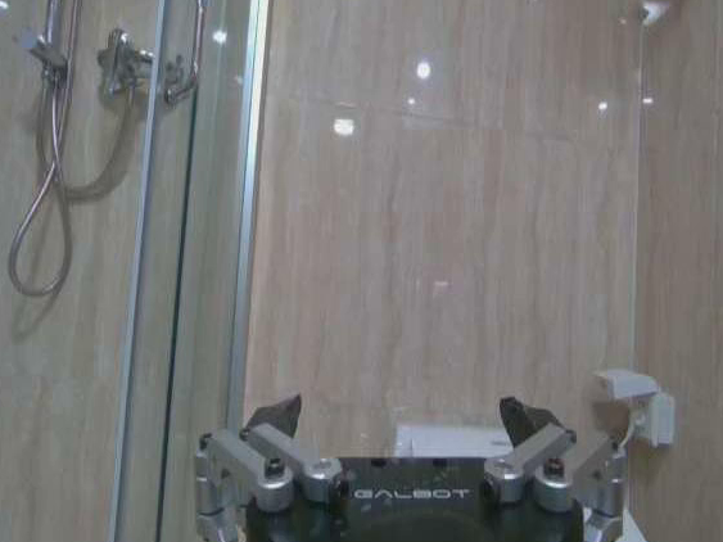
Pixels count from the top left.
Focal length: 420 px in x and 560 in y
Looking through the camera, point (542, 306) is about 43.9 inches away.
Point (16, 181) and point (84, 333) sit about 12.4 inches from each other.
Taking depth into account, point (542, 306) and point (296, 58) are 32.5 inches apart.
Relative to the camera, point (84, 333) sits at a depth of 40.9 inches.
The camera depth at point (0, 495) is 39.5 inches.
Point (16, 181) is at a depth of 41.3 inches.
